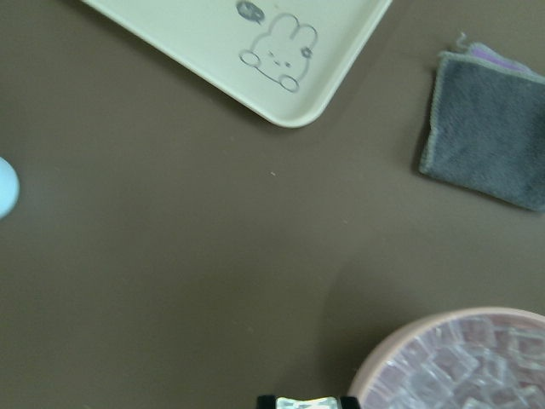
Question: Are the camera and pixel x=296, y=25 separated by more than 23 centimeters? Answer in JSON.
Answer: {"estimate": true}

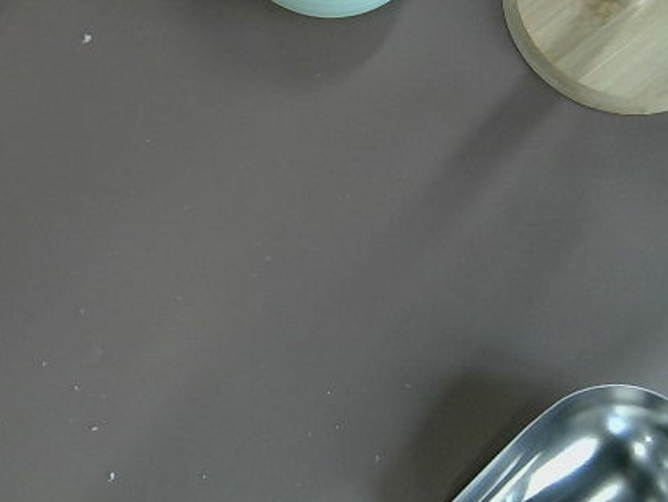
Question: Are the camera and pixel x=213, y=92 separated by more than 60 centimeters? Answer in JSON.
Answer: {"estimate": false}

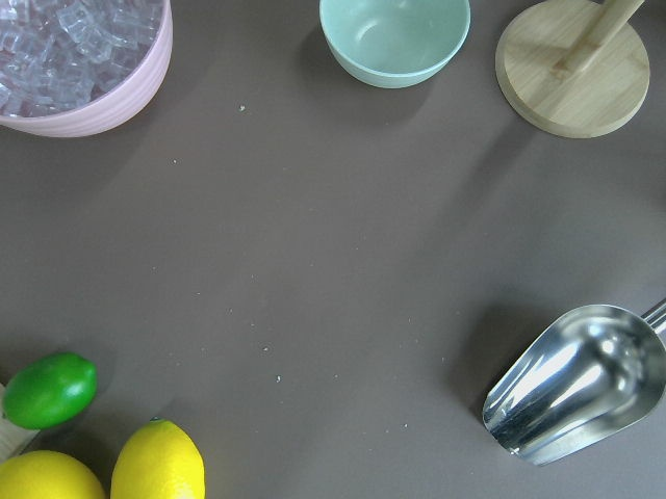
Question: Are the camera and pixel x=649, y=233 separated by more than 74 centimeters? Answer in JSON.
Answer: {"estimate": false}

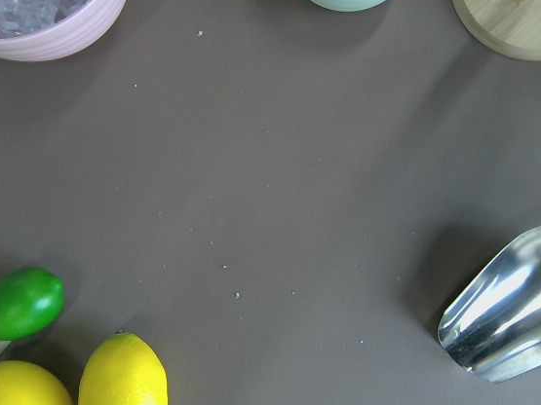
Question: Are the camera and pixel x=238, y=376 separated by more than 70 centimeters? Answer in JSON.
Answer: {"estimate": false}

